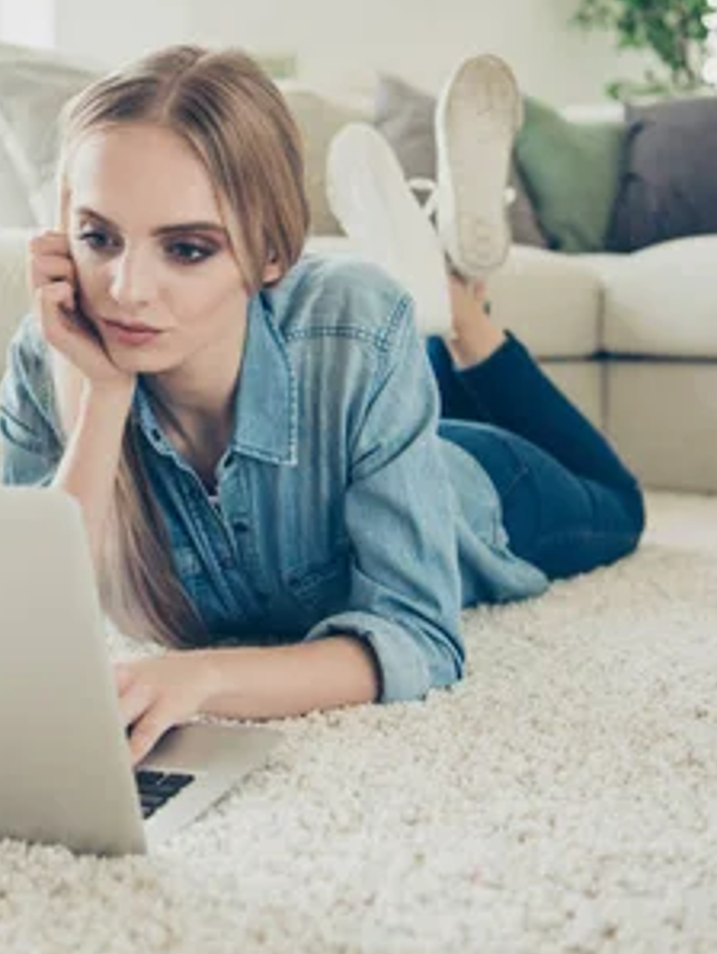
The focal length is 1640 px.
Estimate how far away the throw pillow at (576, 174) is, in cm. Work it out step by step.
Edges: (555, 109), (556, 250)
Actual size ~ 31.8 cm
Size in pixels = sqrt((556 - 555)**2 + (250 - 109)**2) = 141 px
Depth = focal length * actual size / size in pixels = 1640 * 31.8 / 141 = 369.9 cm
